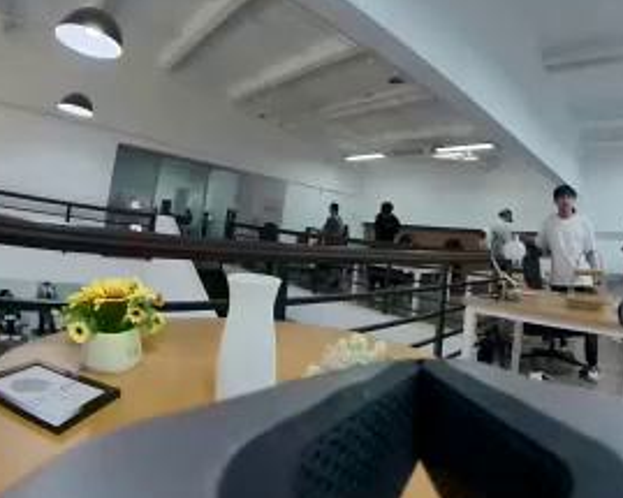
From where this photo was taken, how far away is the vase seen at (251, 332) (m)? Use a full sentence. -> The distance from the camera to the vase seen at (251, 332) is 0.48 metres.
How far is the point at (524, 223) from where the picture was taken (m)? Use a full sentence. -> Relative to the camera, the point at (524, 223) sits at a depth of 4.85 metres.
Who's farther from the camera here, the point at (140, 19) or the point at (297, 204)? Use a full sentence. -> Between the point at (140, 19) and the point at (297, 204), the greater distance from the camera belongs to the point at (297, 204).
